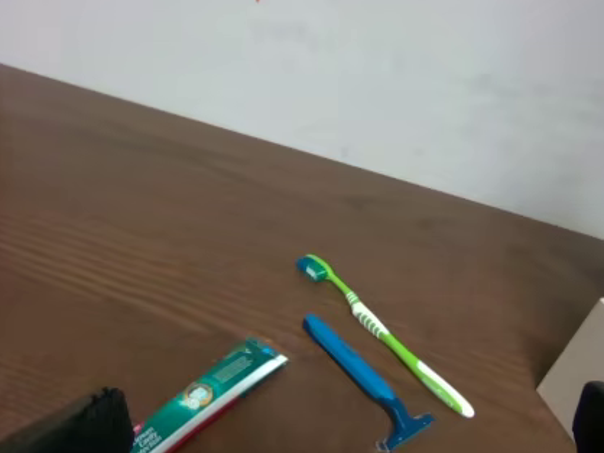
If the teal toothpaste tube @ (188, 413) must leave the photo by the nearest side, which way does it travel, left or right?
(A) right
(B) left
(B) left
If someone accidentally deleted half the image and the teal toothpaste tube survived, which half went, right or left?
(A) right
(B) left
(A) right
